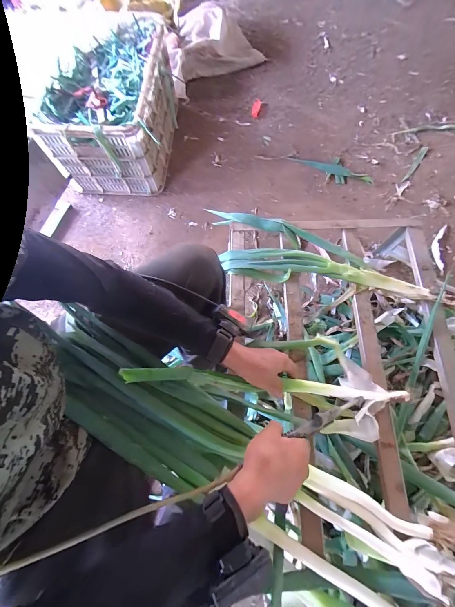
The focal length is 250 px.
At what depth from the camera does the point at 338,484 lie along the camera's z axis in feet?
1.619

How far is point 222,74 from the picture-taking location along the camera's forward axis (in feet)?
4.480

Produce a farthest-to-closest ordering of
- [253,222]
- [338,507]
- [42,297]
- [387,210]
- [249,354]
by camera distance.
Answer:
[387,210], [253,222], [338,507], [249,354], [42,297]

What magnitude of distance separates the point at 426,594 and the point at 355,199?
1185 mm

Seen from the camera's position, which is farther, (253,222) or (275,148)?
(275,148)

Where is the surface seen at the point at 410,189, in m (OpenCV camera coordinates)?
(0.804, -0.502, 1.119)

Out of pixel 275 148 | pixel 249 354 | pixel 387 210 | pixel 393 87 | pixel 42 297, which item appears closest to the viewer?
pixel 42 297

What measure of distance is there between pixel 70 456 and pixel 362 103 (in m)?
1.854

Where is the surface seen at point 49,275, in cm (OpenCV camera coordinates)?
(-22.0, -3.5, 31.4)

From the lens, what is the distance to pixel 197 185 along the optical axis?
3.824 ft

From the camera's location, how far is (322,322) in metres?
0.903

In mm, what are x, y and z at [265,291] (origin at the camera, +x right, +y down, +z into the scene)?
(143, -44, 966)

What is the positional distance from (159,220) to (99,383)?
2.775ft

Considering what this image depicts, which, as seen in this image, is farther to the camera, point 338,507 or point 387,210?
point 387,210

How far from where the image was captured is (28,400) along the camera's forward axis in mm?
268

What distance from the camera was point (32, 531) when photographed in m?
0.357

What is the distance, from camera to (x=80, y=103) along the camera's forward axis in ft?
3.168

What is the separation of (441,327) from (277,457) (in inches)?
22.47

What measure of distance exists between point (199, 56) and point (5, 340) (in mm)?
1667

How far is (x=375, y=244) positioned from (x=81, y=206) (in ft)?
4.153

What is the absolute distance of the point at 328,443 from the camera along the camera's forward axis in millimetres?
692

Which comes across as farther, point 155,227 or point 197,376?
point 155,227

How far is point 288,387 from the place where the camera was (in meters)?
0.498
